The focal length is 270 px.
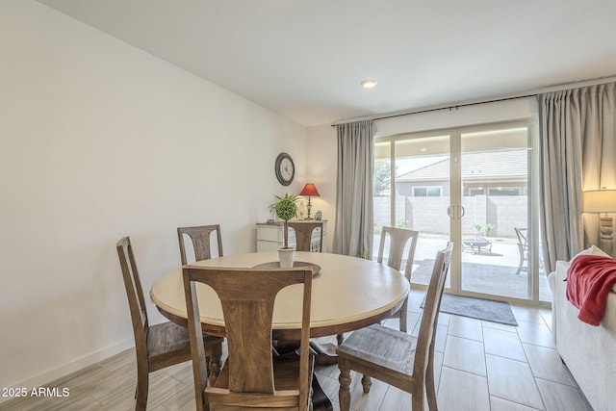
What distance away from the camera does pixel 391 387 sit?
176 cm

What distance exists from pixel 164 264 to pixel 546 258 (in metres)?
3.81

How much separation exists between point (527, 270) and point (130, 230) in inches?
164

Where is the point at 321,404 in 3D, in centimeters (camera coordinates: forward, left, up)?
(152, -8, -111)

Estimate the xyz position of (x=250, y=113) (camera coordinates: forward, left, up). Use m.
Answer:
(3.38, 0.71, 1.15)

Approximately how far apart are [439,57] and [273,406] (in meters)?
2.71

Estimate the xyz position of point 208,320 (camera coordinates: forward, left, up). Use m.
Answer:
(1.04, 0.38, -0.44)

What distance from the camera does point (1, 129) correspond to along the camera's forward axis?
160 centimetres

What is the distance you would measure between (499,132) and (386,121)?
136cm

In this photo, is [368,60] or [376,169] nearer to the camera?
[368,60]

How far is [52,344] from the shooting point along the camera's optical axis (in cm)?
179

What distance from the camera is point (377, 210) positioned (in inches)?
157

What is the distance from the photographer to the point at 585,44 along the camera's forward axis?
213 cm

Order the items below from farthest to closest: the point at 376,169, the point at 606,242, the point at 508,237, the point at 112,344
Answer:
the point at 376,169 > the point at 508,237 > the point at 606,242 > the point at 112,344

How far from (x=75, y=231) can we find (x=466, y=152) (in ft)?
13.3

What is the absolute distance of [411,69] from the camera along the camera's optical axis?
2.55m

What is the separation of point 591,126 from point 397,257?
2.50 meters

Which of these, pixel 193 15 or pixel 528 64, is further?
pixel 528 64

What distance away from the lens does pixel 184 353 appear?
1.36 m

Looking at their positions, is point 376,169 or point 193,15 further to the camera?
point 376,169

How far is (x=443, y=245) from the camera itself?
11.9ft

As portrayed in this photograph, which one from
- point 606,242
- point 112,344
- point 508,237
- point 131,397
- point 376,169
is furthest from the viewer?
point 376,169

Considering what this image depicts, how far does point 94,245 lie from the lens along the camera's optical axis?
1.98 metres
